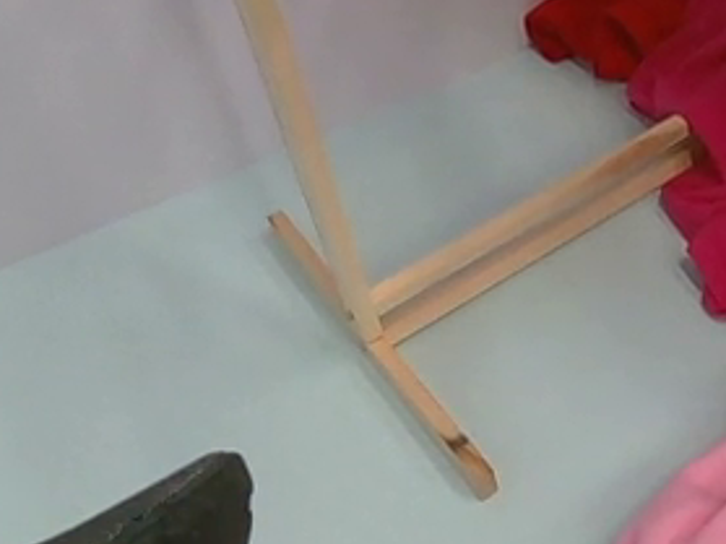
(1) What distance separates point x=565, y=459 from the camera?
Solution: 57.7 cm
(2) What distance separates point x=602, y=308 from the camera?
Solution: 64.7 cm
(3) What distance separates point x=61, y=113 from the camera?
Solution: 73.7 cm
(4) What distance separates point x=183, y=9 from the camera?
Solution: 72.3 cm
